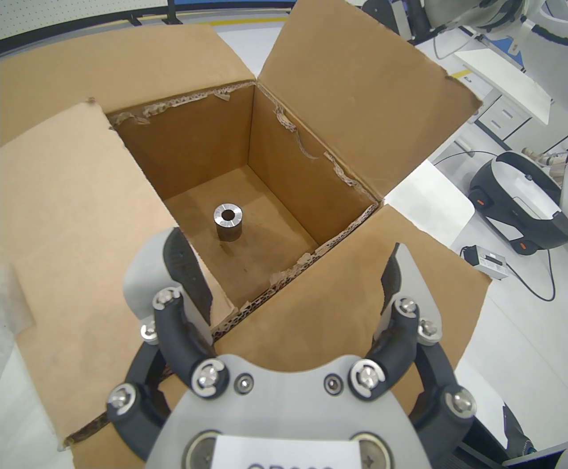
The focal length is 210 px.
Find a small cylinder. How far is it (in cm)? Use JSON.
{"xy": [227, 215], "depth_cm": 31.4}
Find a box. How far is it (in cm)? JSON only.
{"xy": [346, 108], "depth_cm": 22.6}
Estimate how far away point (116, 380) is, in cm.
11.2
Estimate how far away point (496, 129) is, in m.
2.10
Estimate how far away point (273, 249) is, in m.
0.34
